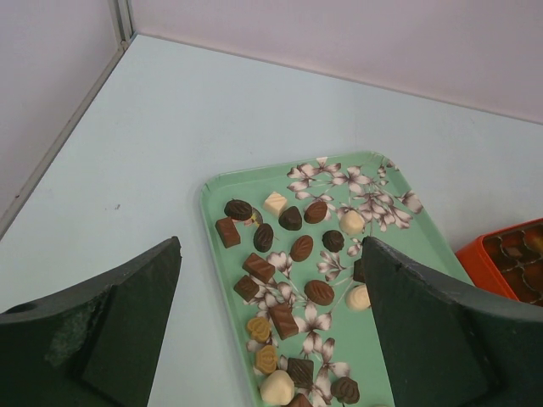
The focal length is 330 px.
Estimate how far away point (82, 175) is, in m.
0.427
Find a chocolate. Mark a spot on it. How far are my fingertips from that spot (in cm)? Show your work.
Where the fingertips would meet: at (270, 245), depth ≈ 14.9 cm
Chocolate: at (255, 264), depth ≈ 38.5 cm
Forward = object depth − fingertip depth = 38.5 − 14.9 = 23.6 cm
Right of the fingertips ≈ -2.0 cm
Down from the fingertips ≈ 5.1 cm
Distance = √(forward² + right² + down²) = √(23.6² + (-2.0)² + 5.1²) = 24.2 cm
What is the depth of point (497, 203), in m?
0.535
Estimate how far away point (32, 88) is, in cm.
43.4
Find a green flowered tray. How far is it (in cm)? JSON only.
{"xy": [362, 181], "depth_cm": 50.3}
